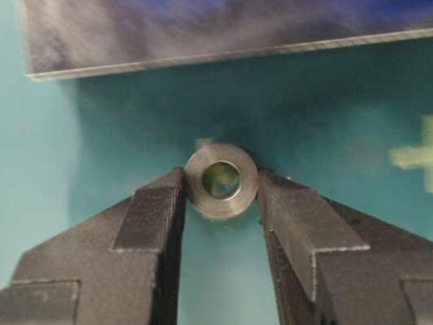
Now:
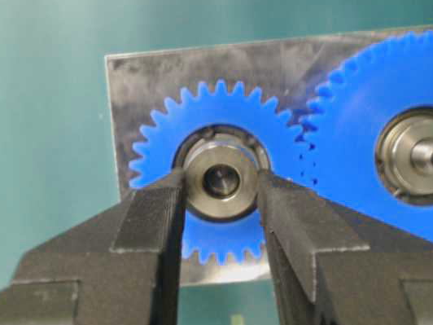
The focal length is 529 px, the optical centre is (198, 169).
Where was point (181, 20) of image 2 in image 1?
out of view
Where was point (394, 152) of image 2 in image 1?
out of view
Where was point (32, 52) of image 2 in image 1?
out of view
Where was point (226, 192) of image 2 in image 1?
moved
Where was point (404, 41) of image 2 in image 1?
out of view
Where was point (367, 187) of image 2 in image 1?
out of view
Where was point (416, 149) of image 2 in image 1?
out of view
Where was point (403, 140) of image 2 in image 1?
out of view
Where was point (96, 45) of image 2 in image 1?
out of view
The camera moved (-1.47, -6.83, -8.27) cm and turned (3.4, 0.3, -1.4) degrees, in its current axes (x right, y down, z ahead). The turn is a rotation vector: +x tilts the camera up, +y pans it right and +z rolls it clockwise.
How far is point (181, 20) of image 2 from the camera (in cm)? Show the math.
Match in image 1: out of view, so can't triangulate
Depth by eye ≈ 23.7 cm
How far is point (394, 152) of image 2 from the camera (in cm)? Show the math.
Match in image 1: out of view, so can't triangulate
Depth by eye ≈ 17.8 cm
